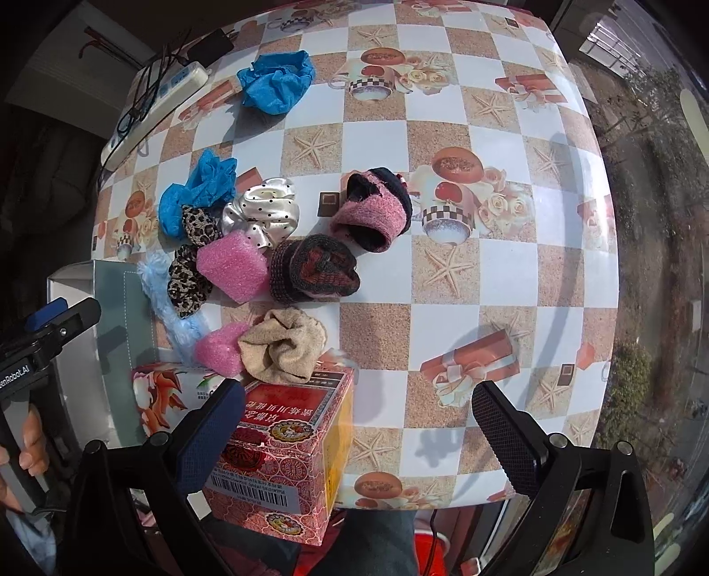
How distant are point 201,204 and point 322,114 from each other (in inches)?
6.27

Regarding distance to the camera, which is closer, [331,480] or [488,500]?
[331,480]

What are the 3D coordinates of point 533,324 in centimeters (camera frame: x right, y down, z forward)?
(17.7, 2.2, 23.4)

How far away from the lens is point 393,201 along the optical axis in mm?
199

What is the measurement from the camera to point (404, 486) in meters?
0.253

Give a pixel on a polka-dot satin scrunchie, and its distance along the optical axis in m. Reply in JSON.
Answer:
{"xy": [263, 213], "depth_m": 0.204}

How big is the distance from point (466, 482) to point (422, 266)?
0.812ft

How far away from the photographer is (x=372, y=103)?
0.238 meters

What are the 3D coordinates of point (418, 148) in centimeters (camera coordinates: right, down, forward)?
(6.1, -15.3, 23.6)

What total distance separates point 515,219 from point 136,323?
43.5 cm

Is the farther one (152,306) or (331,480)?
(152,306)

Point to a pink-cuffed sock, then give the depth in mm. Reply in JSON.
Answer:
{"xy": [376, 215], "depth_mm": 192}

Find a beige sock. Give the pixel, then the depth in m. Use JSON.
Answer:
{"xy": [283, 345], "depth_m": 0.202}

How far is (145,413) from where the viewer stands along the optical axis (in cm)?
22.2

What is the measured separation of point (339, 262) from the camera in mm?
210

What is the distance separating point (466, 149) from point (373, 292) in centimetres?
17.6

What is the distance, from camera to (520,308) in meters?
0.235

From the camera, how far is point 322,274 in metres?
0.191

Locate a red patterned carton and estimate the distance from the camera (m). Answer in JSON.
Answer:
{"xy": [283, 457], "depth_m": 0.112}

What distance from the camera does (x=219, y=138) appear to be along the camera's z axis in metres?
0.259

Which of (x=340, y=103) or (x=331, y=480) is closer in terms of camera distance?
(x=331, y=480)
